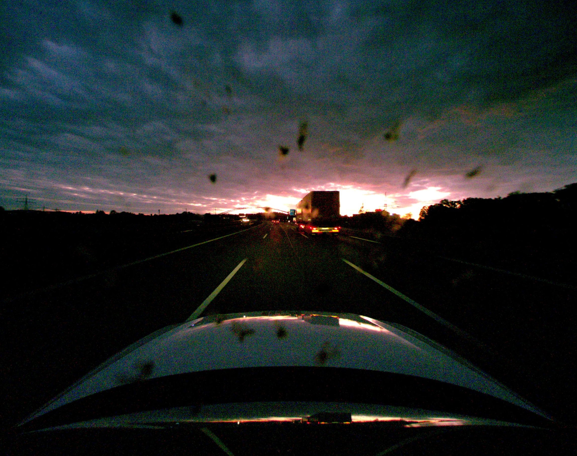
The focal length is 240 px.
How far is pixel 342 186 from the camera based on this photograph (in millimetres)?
20192

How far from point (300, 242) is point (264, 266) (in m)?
7.89

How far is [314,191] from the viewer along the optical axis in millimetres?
20113

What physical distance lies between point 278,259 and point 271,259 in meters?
0.31

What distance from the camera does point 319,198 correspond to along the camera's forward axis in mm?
20162

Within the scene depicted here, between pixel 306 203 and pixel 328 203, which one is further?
pixel 306 203

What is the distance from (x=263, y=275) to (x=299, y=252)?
14.9 feet

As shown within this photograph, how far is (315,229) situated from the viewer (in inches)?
804

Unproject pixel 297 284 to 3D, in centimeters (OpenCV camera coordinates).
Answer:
(21, 128, 563)

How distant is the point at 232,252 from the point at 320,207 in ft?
34.8

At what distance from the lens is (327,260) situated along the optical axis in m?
8.97

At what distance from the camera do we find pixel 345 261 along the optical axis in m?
8.58

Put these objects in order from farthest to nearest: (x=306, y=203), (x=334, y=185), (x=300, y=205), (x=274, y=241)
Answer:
(x=300, y=205), (x=306, y=203), (x=334, y=185), (x=274, y=241)

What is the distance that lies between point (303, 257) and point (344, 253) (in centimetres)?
194

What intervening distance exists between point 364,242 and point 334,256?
21.3ft

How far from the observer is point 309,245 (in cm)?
1407

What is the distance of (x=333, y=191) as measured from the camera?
795 inches

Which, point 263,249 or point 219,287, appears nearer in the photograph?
point 219,287

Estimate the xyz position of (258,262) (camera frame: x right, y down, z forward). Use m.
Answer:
(-1.06, 1.22, 8.73)

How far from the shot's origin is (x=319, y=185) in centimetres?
2013

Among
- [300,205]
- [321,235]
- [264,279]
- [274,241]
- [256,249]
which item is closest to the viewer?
[264,279]

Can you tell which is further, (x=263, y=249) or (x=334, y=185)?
(x=334, y=185)

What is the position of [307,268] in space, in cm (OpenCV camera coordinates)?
(58, 122, 761)
